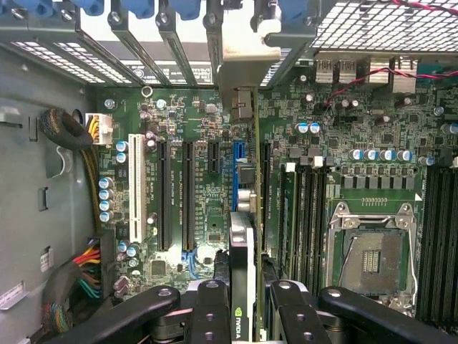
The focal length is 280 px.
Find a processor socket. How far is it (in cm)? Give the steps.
Location: (372, 252)
Endpoints: (327, 247), (410, 250)
Apparent size = sqrt((410 - 327)**2 + (250 - 247)**2) = 83 px
True size ~ 7.3 cm
Distance from the camera = focal length * true size / apparent size = 280 * 7.3 / 83 = 24.6 cm
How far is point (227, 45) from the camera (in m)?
0.12
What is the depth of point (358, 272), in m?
0.24
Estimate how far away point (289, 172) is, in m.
0.22
